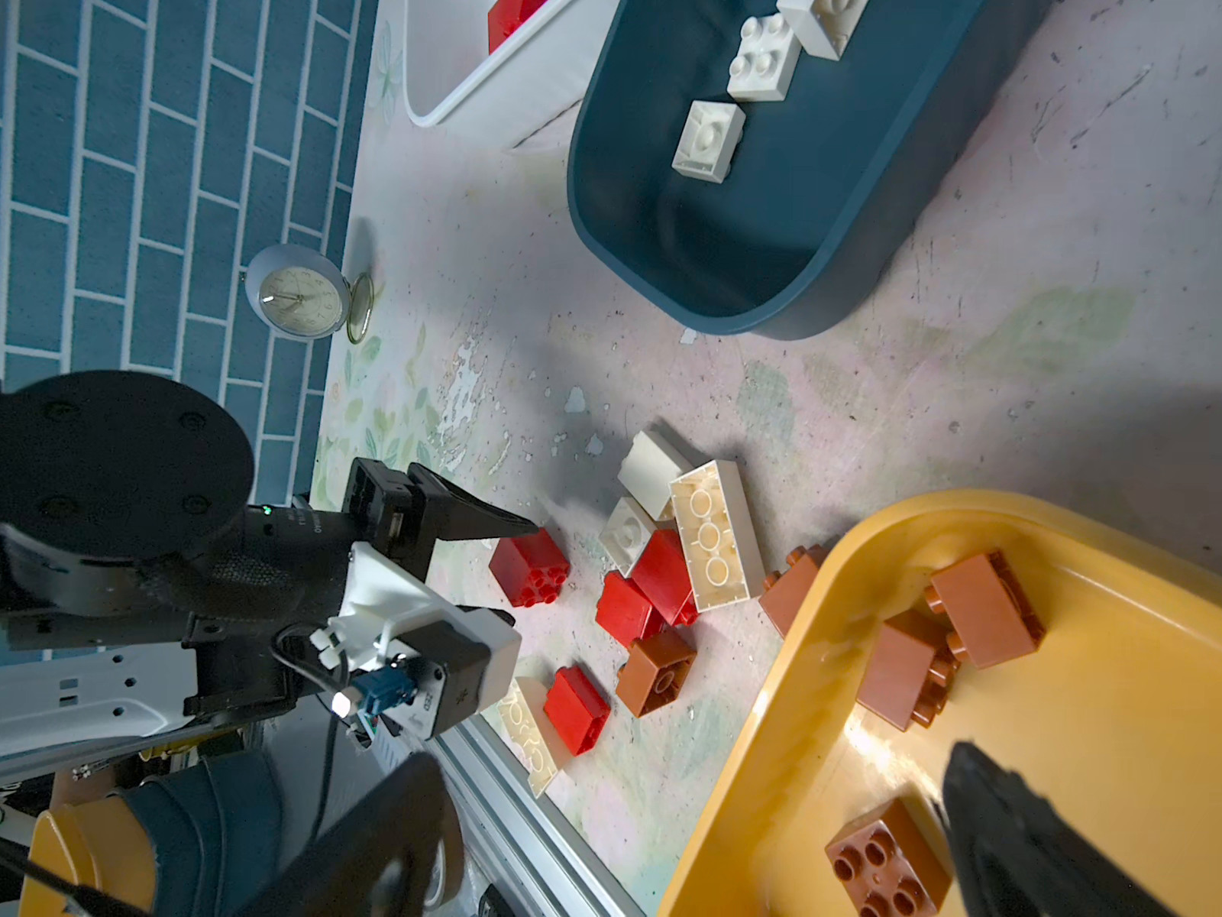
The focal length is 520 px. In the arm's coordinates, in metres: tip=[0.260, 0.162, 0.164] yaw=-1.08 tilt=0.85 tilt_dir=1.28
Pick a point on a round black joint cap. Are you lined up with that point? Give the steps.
Round black joint cap: at (120, 468)
Going straight down, the gripper lands at: (883, 652)
Offset right in the image ~ -0.139 m
Offset up in the image ~ 0.057 m
Image right, in the arm's axes = (cos(yaw), sin(yaw)) = (cos(-1.08), sin(-1.08)) = (0.471, -0.882)
Image up, in the arm's axes = (-sin(yaw), cos(yaw)) = (0.882, 0.471)
Move = offset right * image right + offset up * image up = -0.139 * (0.471, -0.882) + 0.057 * (0.882, 0.471) = (-0.015, 0.149) m
Goal = tip + move = (0.260, 0.162) + (-0.015, 0.149) = (0.245, 0.311) m
Length of the move = sqrt((-0.015)**2 + 0.149**2) = 0.150 m
Lined up (within 0.02 m)? 0.150 >= 0.02, so no
